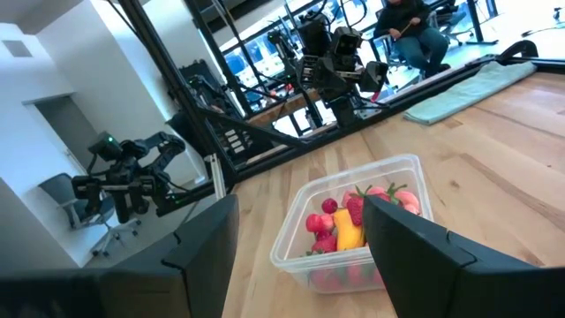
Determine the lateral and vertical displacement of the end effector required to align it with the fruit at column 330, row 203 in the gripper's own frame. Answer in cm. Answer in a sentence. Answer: The alignment correction needed for the fruit at column 330, row 203 in gripper coordinates is 5.7 centimeters right and 14.6 centimeters down.
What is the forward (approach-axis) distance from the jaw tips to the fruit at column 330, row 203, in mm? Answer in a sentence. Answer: Along the tool axis, the fruit at column 330, row 203 sits beyond the tool tip by 263 millimeters.
